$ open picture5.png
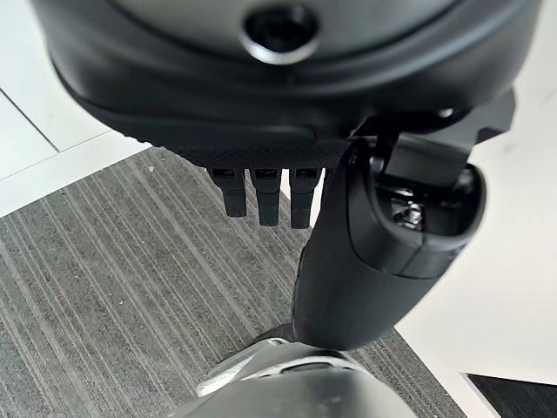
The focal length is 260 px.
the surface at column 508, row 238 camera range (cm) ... 27.5
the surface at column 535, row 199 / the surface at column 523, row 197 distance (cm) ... 0.9
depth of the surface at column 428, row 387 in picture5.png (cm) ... 56.6
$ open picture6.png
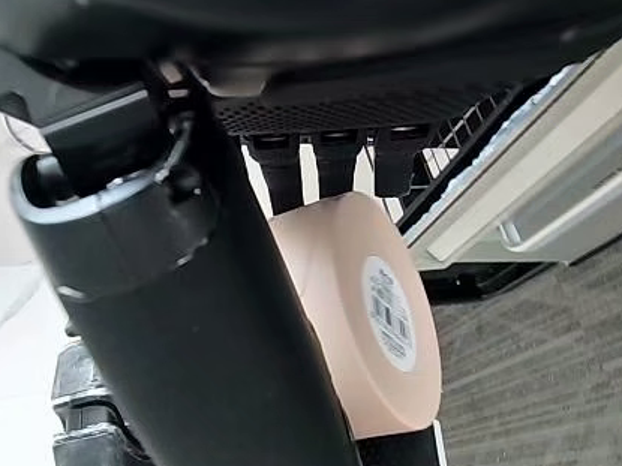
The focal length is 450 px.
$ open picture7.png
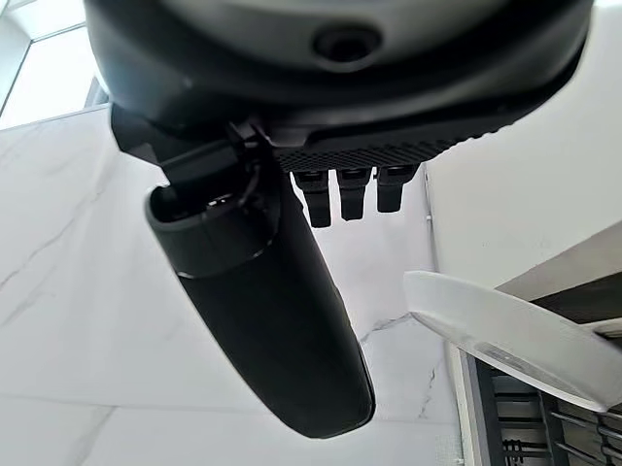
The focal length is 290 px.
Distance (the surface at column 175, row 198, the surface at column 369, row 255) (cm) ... 53.7
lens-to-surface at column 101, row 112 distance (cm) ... 86.9
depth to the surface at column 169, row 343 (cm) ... 59.2
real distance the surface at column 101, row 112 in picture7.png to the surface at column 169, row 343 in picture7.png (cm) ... 73.1
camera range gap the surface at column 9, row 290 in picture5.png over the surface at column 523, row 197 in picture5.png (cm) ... 25.6
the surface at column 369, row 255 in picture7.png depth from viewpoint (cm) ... 57.8
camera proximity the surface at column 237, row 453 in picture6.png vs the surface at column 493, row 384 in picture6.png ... surface at column 237, row 453 in picture6.png
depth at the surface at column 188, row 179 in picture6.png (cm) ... 6.8
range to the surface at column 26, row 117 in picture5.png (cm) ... 43.5
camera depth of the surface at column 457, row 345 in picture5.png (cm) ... 44.1
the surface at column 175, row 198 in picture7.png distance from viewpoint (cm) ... 6.2
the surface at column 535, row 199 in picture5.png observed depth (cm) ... 23.6
